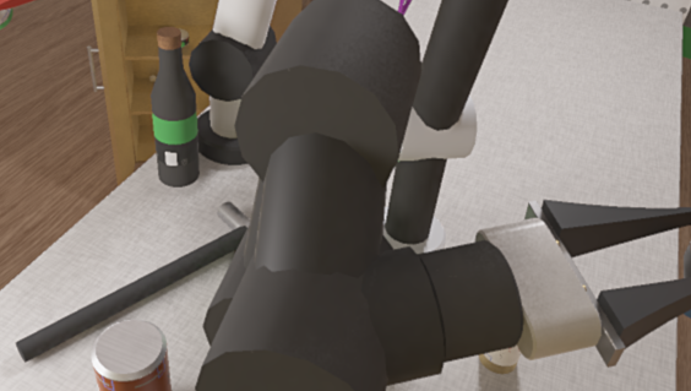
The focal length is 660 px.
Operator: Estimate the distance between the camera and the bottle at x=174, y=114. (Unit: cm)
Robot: The depth is 86.7 cm.
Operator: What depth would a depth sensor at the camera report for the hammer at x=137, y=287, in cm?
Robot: I'd say 76.8 cm.
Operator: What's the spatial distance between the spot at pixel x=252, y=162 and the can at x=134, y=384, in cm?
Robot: ~27.5 cm
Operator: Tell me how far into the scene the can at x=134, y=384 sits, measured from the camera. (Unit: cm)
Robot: About 57.4 cm from the camera.
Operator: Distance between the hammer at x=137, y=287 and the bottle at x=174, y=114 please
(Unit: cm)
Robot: About 23.7 cm apart.
